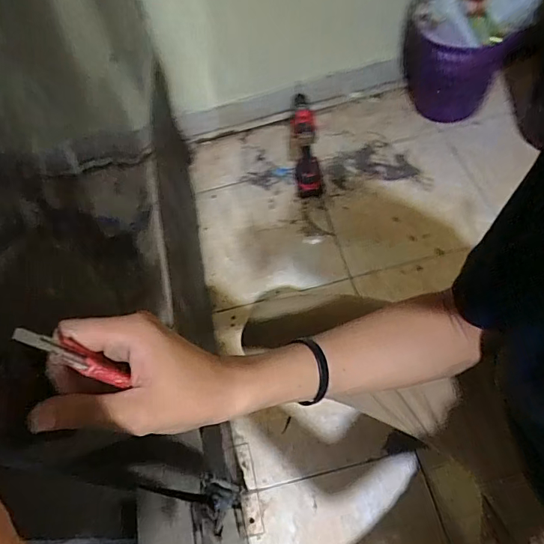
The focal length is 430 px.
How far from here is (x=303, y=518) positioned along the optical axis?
81.9 cm

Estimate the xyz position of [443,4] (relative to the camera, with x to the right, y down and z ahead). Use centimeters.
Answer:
(45.7, -71.1, 114.3)

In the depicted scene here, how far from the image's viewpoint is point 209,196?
1.310m

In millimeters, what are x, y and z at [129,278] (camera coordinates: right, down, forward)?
(-415, 19, 1252)

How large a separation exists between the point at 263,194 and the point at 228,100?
1.100ft

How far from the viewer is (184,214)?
1.225m

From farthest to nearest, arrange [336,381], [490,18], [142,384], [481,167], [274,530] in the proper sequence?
[481,167]
[490,18]
[274,530]
[336,381]
[142,384]

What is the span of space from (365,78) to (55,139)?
41.57 inches

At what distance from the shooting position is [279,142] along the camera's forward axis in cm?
140.1

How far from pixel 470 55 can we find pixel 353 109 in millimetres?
411

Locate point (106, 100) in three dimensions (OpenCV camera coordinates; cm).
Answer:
(-43.9, -45.3, 113.8)

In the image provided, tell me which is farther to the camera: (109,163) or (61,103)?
(109,163)

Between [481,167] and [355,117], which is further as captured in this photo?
[355,117]

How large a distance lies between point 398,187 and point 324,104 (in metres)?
0.456

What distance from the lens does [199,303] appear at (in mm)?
1094

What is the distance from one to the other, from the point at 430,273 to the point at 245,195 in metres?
0.579

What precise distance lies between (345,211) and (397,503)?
2.395 ft

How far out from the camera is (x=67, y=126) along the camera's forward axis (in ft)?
4.070

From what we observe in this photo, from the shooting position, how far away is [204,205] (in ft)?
4.171

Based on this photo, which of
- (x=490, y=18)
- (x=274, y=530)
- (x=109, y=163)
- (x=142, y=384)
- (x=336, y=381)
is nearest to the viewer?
(x=142, y=384)

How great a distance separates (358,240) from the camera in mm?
1157

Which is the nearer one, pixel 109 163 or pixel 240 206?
pixel 240 206

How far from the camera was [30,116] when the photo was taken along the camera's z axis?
113.8cm
